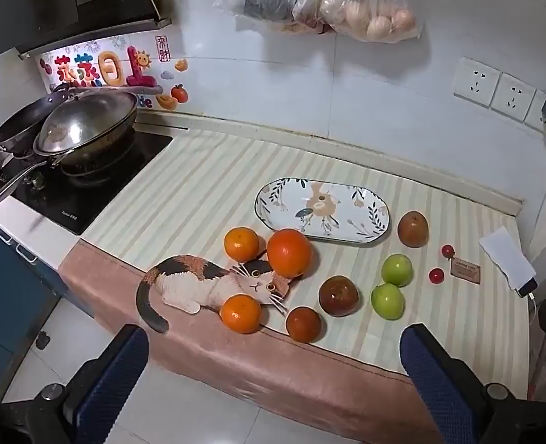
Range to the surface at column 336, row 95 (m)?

Roughly 0.661 metres

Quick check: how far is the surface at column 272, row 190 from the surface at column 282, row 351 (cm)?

Roughly 34.8 centimetres

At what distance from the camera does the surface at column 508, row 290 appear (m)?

Roughly 0.502 metres

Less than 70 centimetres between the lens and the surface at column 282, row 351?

Yep

